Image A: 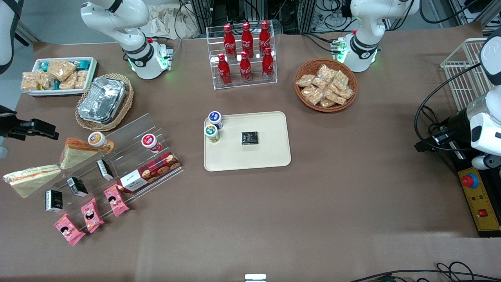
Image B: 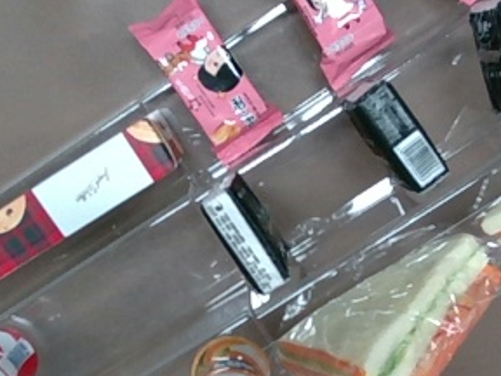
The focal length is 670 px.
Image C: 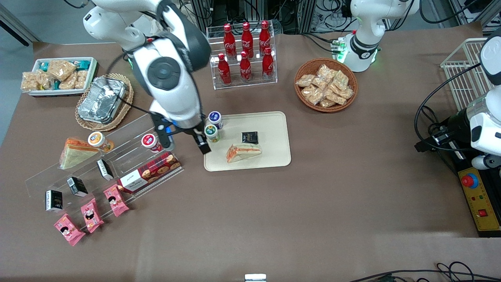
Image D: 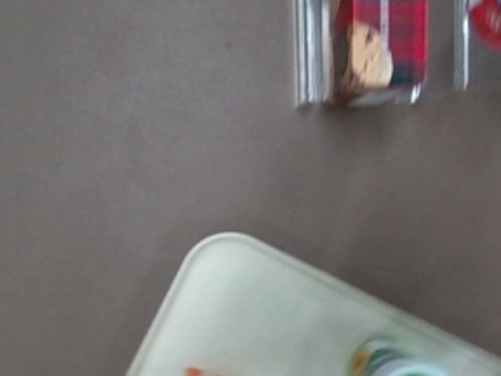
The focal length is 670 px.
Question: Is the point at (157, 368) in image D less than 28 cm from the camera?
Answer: No.

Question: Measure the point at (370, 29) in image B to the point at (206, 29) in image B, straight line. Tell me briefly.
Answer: Around 11.8 cm, point to point.

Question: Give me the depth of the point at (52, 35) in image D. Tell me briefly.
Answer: Depth: 45.7 cm.

